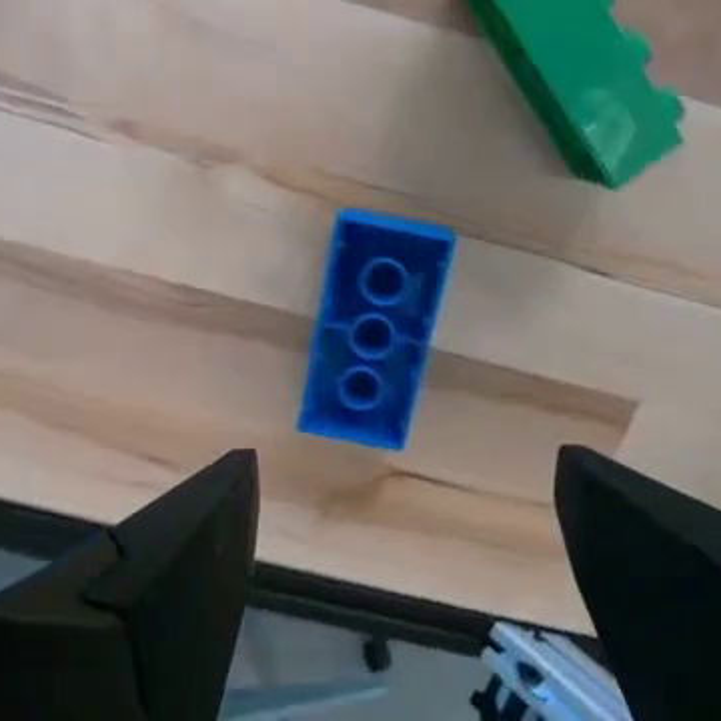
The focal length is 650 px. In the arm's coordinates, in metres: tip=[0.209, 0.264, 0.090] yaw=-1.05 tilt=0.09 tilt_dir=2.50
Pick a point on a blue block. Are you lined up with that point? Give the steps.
Blue block: at (391, 251)
Spot straight below the gripper: (414, 320)
Offset right in the picture ~ -0.007 m
Offset up in the picture ~ 0.019 m
Picture right, in the arm's axes = (cos(yaw), sin(yaw)) = (cos(-1.05), sin(-1.05)) = (0.498, -0.867)
Picture up, in the arm's axes = (-sin(yaw), cos(yaw)) = (0.867, 0.498)
Move = offset right * picture right + offset up * picture up = -0.007 * (0.498, -0.867) + 0.019 * (0.867, 0.498) = (0.013, 0.016) m
Target = tip + move = (0.209, 0.264) + (0.013, 0.016) = (0.222, 0.280) m
Length of the move = sqrt(0.013**2 + 0.016**2) = 0.021 m
Lined up (within 0.02 m)? 0.021 >= 0.02, so no
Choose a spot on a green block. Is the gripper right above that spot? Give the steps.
Green block: at (573, 59)
Spot straight below the gripper: (414, 320)
Offset right in the picture ~ 0.034 m
Offset up in the picture ~ 0.066 m
Picture right, in the arm's axes = (cos(yaw), sin(yaw)) = (cos(-1.05), sin(-1.05)) = (0.498, -0.867)
Picture up, in the arm's axes = (-sin(yaw), cos(yaw)) = (0.867, 0.498)
Move = offset right * picture right + offset up * picture up = 0.034 * (0.498, -0.867) + 0.066 * (0.867, 0.498) = (0.074, 0.003) m
Target = tip + move = (0.209, 0.264) + (0.074, 0.003) = (0.283, 0.267) m
Length of the move = sqrt(0.074**2 + 0.003**2) = 0.074 m
Lined up (within 0.02 m)? 0.074 >= 0.02, so no
